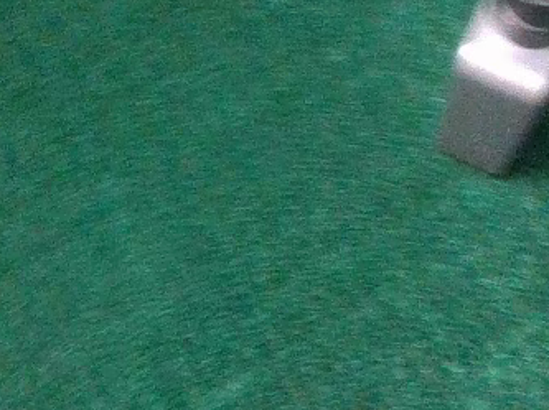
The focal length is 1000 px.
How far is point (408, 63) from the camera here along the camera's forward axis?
485 mm

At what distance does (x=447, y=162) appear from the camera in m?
0.471

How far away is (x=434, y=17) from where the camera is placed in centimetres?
49.0

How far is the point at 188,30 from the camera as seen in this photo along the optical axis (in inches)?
19.44

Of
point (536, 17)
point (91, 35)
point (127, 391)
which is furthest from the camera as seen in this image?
point (91, 35)

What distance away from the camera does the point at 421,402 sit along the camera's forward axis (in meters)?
0.443

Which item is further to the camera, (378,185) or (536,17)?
(378,185)

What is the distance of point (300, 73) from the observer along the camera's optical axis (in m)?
0.485

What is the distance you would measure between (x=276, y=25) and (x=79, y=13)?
99mm

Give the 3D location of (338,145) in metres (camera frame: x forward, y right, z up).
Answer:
(0.475, 0.030, 0.028)

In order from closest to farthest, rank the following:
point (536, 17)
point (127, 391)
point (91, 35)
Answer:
point (536, 17) < point (127, 391) < point (91, 35)

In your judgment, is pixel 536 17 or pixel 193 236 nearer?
pixel 536 17

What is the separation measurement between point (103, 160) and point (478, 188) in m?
0.177

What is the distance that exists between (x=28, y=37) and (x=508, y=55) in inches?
9.60

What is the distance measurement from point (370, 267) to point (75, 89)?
0.167 meters

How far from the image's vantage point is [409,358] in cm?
44.8

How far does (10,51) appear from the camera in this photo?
19.46 inches

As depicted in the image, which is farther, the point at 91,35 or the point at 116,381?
the point at 91,35

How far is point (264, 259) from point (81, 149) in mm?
104

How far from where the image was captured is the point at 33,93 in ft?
1.600

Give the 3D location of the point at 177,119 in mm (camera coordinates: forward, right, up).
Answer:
(482, -47, 41)

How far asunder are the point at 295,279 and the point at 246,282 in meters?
0.023

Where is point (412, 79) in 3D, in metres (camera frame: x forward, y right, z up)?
(0.482, 0.067, 0.060)
